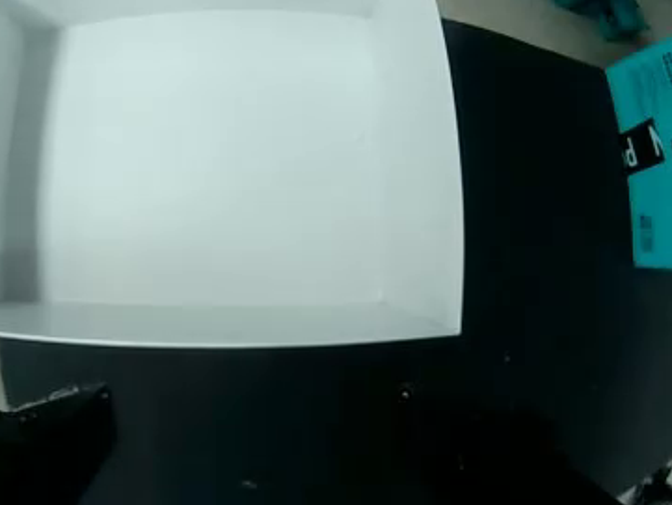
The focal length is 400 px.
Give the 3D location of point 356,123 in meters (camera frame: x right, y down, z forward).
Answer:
(0.022, -0.120, 0.358)

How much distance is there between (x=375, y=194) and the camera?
36.1 cm

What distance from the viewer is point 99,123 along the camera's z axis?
30.5 cm

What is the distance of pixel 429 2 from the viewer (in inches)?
9.05

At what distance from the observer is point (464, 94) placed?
1.262 feet

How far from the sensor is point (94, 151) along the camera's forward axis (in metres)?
0.304

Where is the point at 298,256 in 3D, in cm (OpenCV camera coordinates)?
(-3.3, 0.3, 34.6)

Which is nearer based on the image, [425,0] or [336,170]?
[425,0]

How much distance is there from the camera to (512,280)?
0.396m

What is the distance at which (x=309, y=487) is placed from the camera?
350 mm

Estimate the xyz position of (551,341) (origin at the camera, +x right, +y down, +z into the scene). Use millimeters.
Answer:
(263, 102, 412)

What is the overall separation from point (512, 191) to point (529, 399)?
23.8 cm

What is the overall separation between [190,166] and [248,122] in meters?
0.066

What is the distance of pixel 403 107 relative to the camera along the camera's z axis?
30.2cm

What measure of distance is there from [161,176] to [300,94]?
0.149 metres

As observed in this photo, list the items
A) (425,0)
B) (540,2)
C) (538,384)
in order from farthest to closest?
(540,2) > (538,384) > (425,0)

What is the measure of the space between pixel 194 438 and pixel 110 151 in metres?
0.283

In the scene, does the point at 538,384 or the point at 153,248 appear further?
the point at 538,384

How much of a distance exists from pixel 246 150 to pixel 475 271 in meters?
0.252

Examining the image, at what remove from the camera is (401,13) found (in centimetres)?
28.1

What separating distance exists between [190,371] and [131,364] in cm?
5.7

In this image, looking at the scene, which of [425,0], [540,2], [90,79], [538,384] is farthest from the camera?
[540,2]
